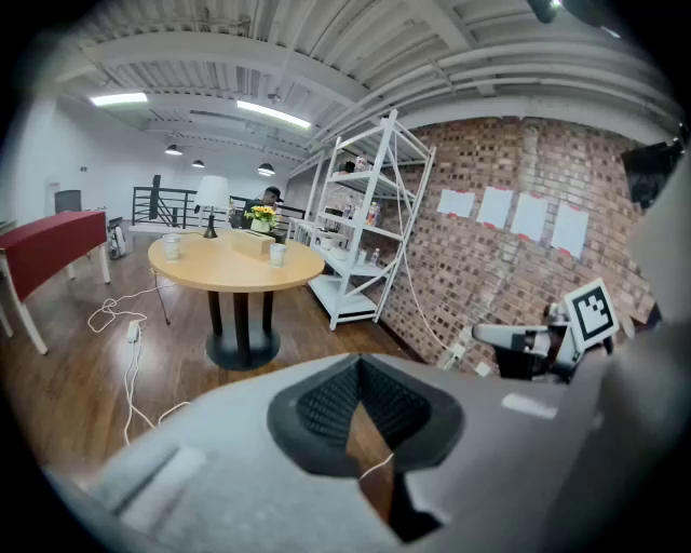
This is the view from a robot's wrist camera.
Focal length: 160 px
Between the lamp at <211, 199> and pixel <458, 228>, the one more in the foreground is the lamp at <211, 199>.
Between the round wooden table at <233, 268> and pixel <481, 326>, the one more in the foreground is pixel <481, 326>.
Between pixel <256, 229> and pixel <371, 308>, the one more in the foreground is pixel <256, 229>.
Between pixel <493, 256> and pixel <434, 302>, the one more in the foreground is pixel <493, 256>.
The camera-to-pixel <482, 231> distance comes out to 95.9 cm.
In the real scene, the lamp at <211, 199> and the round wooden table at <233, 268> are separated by 50.1 cm, point to point.
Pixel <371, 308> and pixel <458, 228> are 112.1 cm apart.
